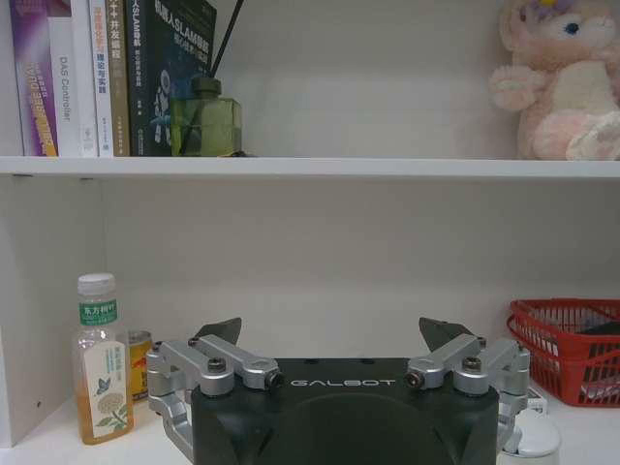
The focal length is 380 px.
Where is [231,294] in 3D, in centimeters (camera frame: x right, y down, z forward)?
(-14.2, 10.2, 68.1)

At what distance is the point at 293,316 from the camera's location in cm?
68.7

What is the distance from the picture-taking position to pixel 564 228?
26.74 inches

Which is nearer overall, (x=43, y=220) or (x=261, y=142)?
(x=43, y=220)

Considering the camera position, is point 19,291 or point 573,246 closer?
point 19,291

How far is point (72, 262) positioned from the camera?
0.572 meters

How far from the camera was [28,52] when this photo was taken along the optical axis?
45.6 centimetres

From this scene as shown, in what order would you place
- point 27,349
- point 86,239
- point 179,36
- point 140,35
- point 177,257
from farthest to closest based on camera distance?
1. point 177,257
2. point 86,239
3. point 179,36
4. point 27,349
5. point 140,35

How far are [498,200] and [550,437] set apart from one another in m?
0.432

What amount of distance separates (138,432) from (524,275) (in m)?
0.667

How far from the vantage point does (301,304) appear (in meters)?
0.685

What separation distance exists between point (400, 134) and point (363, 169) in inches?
10.58

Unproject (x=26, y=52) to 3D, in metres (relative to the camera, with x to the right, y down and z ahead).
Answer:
(-0.342, -0.222, 0.456)

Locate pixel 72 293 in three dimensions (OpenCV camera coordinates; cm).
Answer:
(-36.0, 8.4, 57.3)

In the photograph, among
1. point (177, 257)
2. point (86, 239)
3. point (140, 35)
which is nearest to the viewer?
point (140, 35)

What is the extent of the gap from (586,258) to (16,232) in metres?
0.888

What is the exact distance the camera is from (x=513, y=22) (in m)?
0.591

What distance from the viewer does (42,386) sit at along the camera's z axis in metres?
0.509

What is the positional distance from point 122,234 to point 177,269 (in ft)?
0.370

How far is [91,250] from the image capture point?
62.6cm

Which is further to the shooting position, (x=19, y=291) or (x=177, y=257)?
(x=177, y=257)

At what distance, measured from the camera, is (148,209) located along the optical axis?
0.661 meters

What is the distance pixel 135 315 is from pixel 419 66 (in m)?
0.659
